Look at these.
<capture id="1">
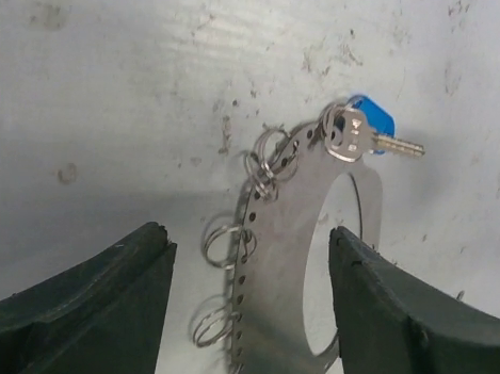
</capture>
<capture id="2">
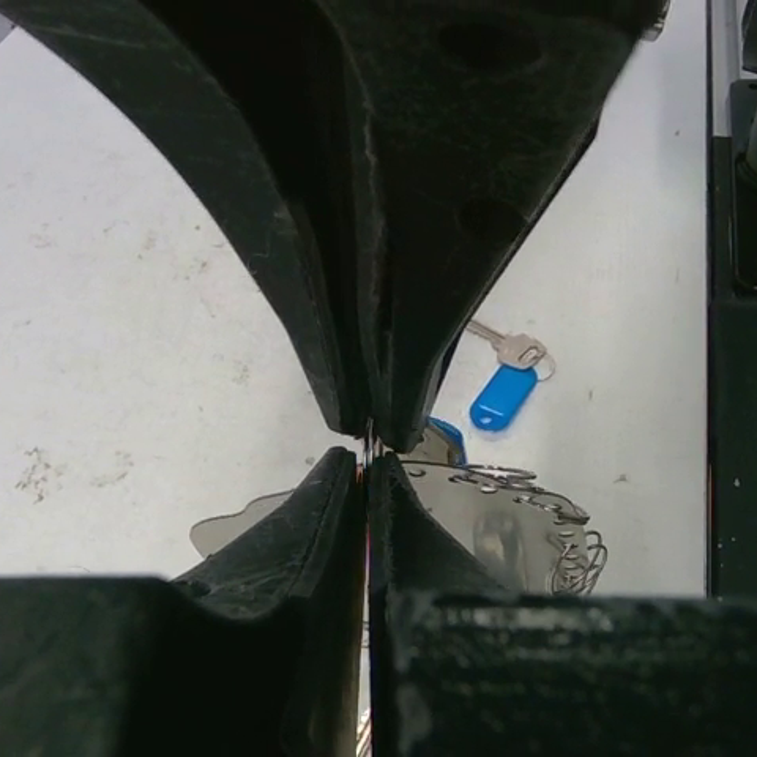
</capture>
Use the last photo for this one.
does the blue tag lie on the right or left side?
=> right
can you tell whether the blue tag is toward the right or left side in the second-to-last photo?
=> right
